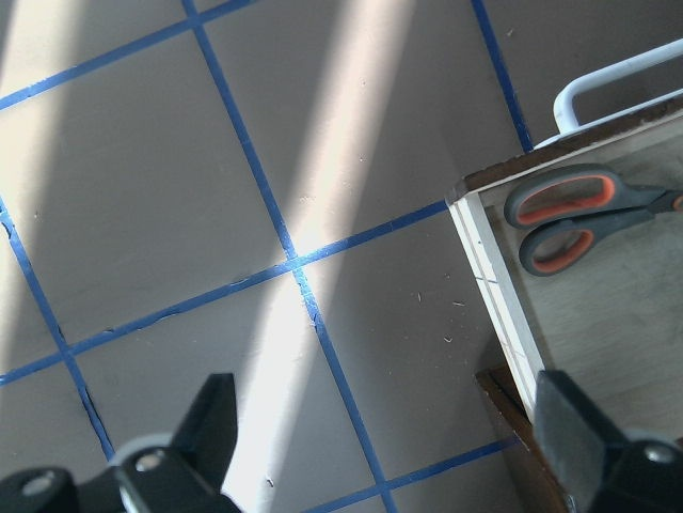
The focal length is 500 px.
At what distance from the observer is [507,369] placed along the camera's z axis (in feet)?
1.471

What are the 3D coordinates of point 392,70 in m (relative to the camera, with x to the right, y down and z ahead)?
(0.038, -0.166, 0.448)

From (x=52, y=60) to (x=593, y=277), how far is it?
0.489 metres

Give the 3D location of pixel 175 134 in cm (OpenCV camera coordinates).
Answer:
(-15.9, -11.0, 45.4)

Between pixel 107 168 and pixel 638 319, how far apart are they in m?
0.455

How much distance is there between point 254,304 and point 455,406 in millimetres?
214

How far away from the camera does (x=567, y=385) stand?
127mm

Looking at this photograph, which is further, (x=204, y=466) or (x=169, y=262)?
(x=169, y=262)

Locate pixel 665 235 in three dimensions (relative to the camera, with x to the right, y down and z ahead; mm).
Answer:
(219, -13, 345)

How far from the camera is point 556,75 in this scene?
0.447 m

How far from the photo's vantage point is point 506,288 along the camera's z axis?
11.78 inches

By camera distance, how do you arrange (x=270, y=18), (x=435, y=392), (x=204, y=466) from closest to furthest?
1. (x=204, y=466)
2. (x=270, y=18)
3. (x=435, y=392)

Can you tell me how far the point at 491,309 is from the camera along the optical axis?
35.0 cm

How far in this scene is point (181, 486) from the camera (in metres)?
0.088

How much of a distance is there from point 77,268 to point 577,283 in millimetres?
431

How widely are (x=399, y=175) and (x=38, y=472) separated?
1.294 feet

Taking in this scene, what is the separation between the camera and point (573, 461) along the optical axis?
116 mm

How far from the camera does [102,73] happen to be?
450 millimetres

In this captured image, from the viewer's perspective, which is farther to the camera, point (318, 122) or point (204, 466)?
point (318, 122)

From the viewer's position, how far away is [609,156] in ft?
1.022

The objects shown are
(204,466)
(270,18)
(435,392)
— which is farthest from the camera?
(435,392)

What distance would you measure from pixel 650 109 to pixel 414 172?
20.8cm

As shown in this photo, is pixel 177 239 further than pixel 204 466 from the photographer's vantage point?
Yes
